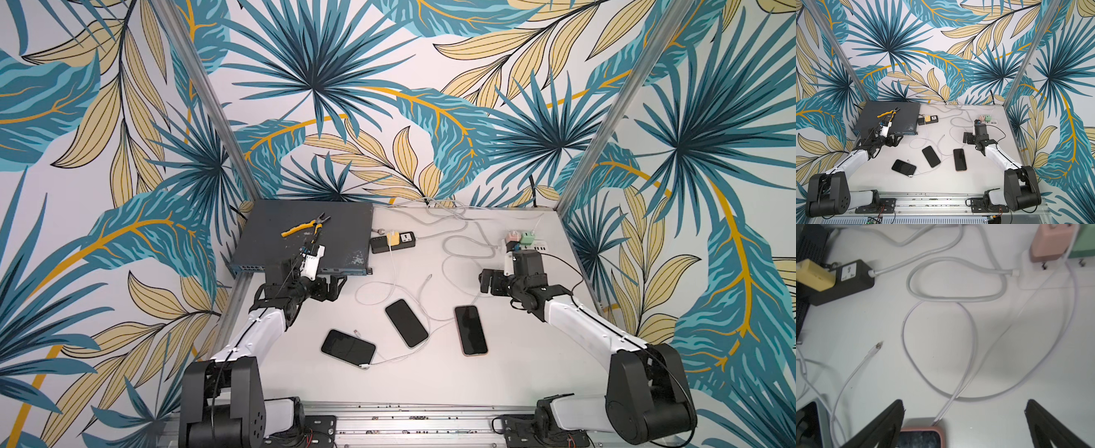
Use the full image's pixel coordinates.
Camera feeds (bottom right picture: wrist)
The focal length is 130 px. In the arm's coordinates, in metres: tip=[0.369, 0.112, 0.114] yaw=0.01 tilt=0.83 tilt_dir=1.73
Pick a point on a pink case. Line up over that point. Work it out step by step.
Pink case: pixel (921, 429)
Spot straight below the gripper: (974, 395)
Gap right in the picture ≈ -0.072 m
Gap up in the picture ≈ -0.041 m
Picture right, in the arm's axes = (cos(yaw), sin(yaw)) = (cos(0.01), sin(0.01)) = (1.000, 0.010)
Picture up, in the arm's axes = (-sin(yaw), cos(yaw)) = (-0.010, 1.000)
Move = gap right × picture right + gap up × picture up = -0.072 × (1.000, 0.010) + (-0.041) × (-0.010, 1.000) = (-0.072, -0.042) m
Goal = tip + move = (0.369, 0.112) + (-0.072, -0.042) = (0.297, 0.070) m
Length of the move = √((-0.072)² + (-0.042)²) = 0.083 m
Already lined up (within 0.02 m)? 0.083 ≥ 0.02, so no
